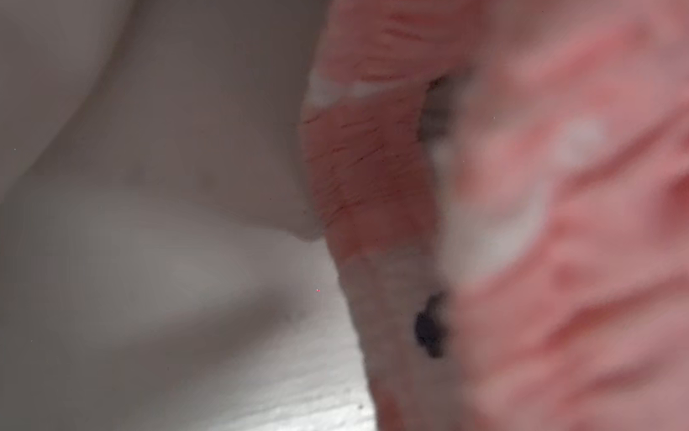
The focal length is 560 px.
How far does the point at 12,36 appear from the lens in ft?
0.31

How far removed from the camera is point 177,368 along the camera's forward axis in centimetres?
11.5

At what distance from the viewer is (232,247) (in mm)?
117

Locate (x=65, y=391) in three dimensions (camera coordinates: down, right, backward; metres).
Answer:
(0.030, -0.053, -0.107)

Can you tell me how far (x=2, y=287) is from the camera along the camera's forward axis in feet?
0.33

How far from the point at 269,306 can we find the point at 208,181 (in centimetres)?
2.8

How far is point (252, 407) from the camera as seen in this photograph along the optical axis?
123 millimetres

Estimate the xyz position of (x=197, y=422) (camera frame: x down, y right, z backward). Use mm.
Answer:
(39, -30, -119)

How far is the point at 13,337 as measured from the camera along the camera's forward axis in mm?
102

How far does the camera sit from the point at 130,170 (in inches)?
4.18

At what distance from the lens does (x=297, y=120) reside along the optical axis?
119 millimetres

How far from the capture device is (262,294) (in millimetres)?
121

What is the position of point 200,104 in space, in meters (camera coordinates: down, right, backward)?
(-0.021, -0.029, -0.110)
